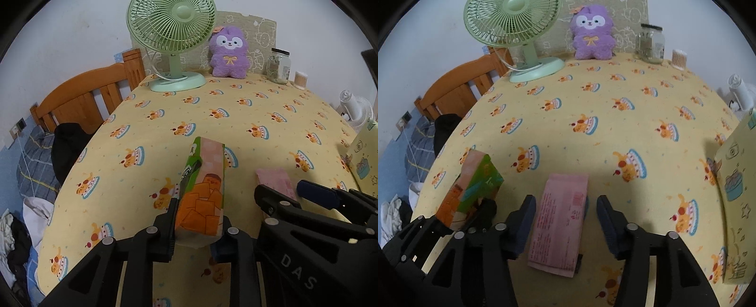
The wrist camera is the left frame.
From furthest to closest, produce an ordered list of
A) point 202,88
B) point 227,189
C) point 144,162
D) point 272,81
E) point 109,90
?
point 109,90 → point 272,81 → point 202,88 → point 144,162 → point 227,189

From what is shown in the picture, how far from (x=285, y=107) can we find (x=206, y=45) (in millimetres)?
396

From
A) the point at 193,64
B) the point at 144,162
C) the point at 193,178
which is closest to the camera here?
the point at 193,178

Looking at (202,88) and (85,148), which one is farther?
(202,88)

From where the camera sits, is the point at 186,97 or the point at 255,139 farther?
the point at 186,97

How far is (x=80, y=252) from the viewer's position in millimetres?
98

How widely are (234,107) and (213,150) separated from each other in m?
0.21

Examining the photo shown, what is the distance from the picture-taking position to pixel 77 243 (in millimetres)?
104

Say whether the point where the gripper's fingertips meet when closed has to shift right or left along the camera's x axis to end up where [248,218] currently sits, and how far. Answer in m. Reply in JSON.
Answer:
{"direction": "right", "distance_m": 0.054}

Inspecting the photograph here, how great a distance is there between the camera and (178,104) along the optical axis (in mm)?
284

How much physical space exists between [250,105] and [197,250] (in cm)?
28.2

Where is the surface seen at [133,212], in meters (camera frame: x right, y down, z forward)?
(-0.058, 0.047, 0.133)

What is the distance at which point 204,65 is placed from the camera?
1.589 ft

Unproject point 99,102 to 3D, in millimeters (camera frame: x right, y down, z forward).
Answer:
(-458, -318, 579)

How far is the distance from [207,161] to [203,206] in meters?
0.03

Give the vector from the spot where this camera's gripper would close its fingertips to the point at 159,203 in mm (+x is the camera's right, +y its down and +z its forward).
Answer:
(-31, 4, 8)

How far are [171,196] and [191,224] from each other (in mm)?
80

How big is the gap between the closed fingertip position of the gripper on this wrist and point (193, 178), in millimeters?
56

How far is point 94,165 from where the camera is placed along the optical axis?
0.18 meters

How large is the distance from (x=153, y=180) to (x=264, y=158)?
0.14m

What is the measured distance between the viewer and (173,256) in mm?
103

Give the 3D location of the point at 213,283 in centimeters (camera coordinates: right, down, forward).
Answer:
(1.8, 9.3, 8.5)

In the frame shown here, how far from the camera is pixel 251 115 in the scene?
240 millimetres

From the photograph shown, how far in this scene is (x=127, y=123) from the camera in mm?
252

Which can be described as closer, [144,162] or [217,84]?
[144,162]

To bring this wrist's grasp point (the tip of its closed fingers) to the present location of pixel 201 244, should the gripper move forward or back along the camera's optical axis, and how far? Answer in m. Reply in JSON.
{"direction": "back", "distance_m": 0.053}

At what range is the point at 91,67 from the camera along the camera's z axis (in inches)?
17.24
